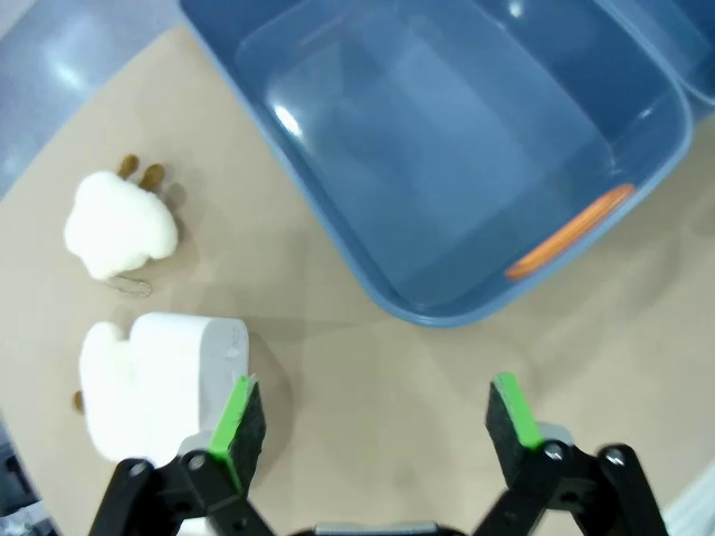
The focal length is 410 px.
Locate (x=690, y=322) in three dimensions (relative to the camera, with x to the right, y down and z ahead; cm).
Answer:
(24.4, 3.5, 22.2)

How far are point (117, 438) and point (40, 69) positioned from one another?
213.3cm

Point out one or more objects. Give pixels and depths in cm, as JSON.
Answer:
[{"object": "plush", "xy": [104, 393], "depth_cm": 22.9}]

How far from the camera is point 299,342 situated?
0.849 ft

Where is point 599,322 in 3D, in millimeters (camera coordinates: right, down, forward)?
(161, 32, 234)

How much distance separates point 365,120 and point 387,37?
75 mm

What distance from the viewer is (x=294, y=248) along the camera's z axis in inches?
10.49

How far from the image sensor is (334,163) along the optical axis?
0.264 metres

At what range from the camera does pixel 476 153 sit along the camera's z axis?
25.1 cm

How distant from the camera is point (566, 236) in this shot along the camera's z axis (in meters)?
0.175

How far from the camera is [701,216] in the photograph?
8.97 inches

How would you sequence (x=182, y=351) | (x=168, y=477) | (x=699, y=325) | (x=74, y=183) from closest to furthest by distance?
1. (x=168, y=477)
2. (x=182, y=351)
3. (x=699, y=325)
4. (x=74, y=183)

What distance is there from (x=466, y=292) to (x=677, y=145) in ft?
0.495

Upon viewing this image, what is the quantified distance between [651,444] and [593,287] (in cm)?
12.8

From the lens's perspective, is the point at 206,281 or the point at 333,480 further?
the point at 206,281

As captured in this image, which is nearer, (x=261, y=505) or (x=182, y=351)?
(x=182, y=351)

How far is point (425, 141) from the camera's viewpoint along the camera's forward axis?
25.7 centimetres

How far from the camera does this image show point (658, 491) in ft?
0.690
